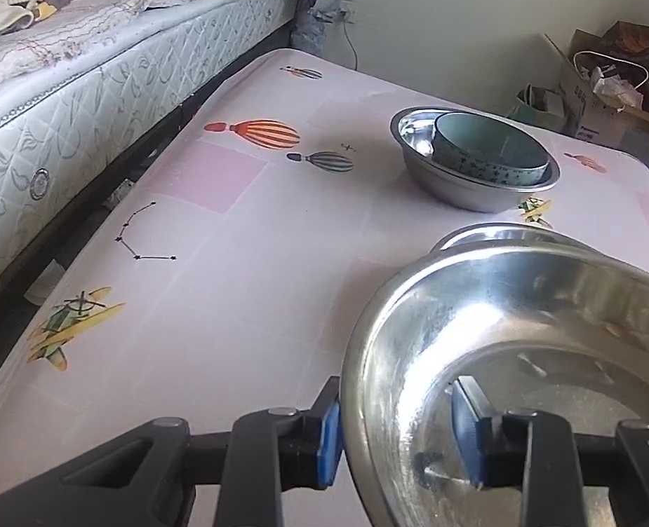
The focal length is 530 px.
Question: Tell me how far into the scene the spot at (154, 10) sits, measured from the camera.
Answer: 0.817 m

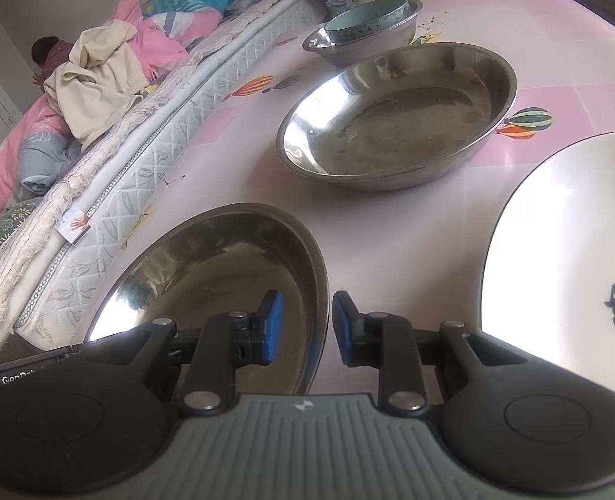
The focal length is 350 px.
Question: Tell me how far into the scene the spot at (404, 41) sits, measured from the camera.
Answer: 0.351 m

